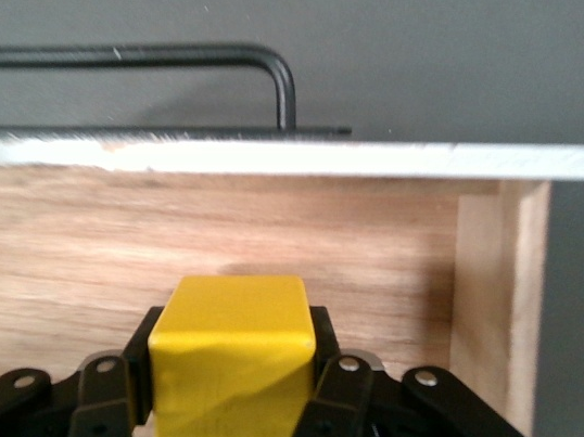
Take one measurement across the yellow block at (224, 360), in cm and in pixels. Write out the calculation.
True size ~ 4.7 cm
Opposite edges: (151, 360), (312, 360)
Apparent size = 312 - 151 = 161 px
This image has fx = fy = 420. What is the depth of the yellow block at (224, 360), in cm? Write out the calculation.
Distance from the camera = focal length * true size / apparent size = 420 * 4.7 / 161 = 12.3 cm
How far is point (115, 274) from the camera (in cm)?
21.0
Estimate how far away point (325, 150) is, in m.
0.123
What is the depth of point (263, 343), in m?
0.124
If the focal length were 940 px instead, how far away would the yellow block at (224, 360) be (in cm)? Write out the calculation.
Distance from the camera = focal length * true size / apparent size = 940 * 4.7 / 161 = 27.4 cm
